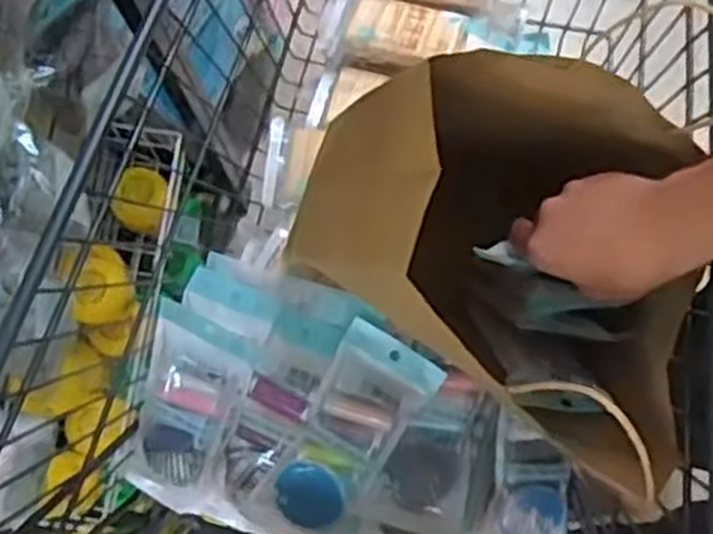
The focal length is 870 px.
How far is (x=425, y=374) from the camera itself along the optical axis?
2.438 ft

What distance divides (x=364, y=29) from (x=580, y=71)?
0.36 m

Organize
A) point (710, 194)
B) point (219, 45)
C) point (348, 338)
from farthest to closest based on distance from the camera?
point (219, 45)
point (348, 338)
point (710, 194)

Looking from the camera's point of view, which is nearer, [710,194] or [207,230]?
[710,194]

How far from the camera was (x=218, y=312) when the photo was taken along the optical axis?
762mm

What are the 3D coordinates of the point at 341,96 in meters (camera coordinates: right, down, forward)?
(-0.014, -0.162, 0.830)

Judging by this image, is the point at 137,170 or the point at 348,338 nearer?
the point at 348,338

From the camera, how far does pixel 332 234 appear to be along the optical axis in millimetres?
634

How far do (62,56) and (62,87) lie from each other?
0.03 metres

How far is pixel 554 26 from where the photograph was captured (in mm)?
873

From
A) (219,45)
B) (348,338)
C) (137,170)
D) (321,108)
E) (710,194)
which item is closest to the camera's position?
(710,194)

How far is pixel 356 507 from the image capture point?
0.75 m

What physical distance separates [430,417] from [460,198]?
0.22 metres

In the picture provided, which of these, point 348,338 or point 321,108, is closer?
point 348,338

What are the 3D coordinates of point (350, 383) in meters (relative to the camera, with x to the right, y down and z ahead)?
(-0.005, 0.100, 0.749)

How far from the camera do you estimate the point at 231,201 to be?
1289 mm

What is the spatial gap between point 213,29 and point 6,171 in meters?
0.60

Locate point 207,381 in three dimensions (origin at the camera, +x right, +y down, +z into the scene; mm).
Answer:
(-125, 96, 739)

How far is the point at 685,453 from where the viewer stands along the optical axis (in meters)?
0.51

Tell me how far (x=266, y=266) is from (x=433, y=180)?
0.35m

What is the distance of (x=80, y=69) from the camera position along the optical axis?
0.72 m

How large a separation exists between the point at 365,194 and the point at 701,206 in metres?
0.22

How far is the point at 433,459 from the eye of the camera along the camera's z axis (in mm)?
759
